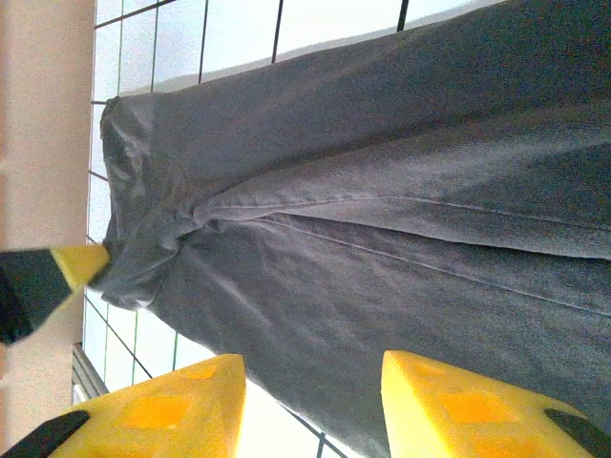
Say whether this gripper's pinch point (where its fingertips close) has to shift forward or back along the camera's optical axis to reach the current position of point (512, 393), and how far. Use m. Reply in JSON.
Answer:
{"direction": "back", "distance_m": 0.025}

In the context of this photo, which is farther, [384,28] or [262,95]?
[262,95]

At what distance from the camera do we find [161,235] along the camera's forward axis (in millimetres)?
346

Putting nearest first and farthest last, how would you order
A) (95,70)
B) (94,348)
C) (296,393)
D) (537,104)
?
(537,104) → (296,393) → (95,70) → (94,348)

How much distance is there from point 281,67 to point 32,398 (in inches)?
28.48

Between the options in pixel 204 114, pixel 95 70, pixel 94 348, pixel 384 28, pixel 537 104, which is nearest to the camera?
pixel 537 104

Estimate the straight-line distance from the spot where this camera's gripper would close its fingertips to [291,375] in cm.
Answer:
17.9

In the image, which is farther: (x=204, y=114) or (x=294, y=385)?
(x=204, y=114)

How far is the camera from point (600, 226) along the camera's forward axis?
0.448ft

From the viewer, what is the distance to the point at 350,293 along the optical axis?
220 millimetres

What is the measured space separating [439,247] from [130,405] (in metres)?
0.151

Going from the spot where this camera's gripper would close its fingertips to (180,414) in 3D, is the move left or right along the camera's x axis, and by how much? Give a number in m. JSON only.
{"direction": "left", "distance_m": 0.025}

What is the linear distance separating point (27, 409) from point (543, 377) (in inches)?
31.57

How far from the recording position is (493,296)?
0.540 ft

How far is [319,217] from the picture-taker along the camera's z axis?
23.0 cm

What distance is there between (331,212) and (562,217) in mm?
113

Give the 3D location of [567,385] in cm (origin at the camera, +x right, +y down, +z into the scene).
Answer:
(10.3, 6.0, 14.6)

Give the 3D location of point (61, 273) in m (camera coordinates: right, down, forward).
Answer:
(-0.173, 0.029, 0.265)

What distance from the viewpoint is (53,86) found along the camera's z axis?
1.783 feet

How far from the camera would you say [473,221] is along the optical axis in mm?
169

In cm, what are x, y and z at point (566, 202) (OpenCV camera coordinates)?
(10.1, -1.2, 14.4)

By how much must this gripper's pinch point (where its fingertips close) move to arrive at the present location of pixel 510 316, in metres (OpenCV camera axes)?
(0.086, 0.001, 0.067)

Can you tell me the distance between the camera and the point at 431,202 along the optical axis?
7.18 inches

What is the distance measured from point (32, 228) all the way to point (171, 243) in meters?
0.373

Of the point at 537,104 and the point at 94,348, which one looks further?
the point at 94,348

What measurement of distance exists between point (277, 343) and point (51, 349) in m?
0.572

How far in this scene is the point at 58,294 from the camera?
26.5cm
